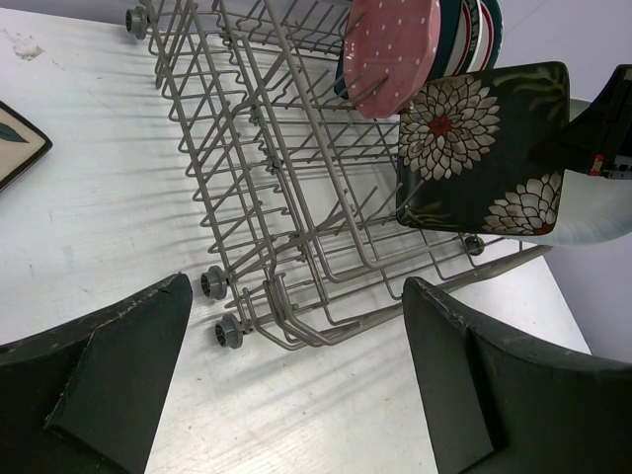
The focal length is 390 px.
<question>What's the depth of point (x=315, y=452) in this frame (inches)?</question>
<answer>16.2</answer>
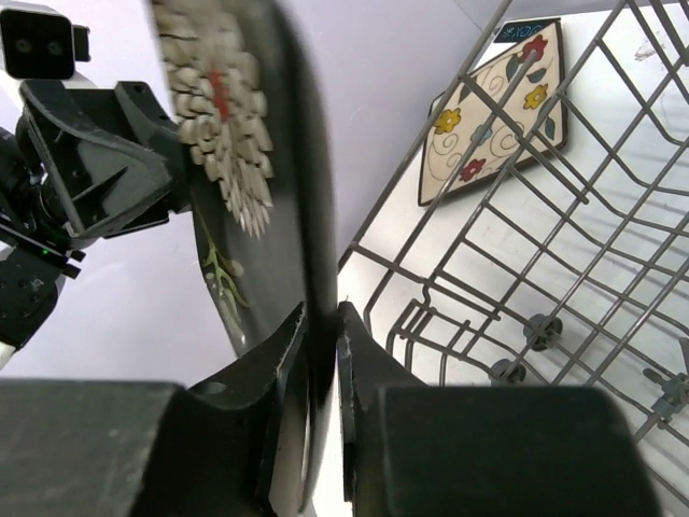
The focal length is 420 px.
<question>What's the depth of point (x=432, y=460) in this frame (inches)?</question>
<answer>1.2</answer>
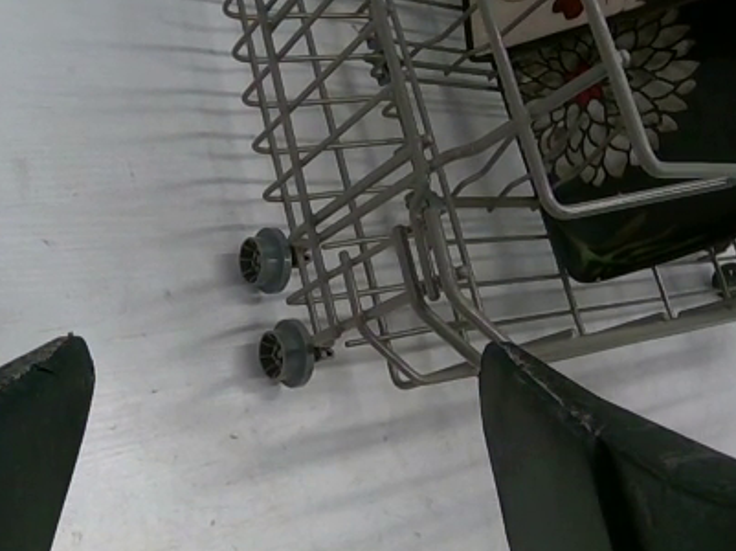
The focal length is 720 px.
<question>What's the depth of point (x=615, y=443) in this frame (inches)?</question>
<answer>3.6</answer>
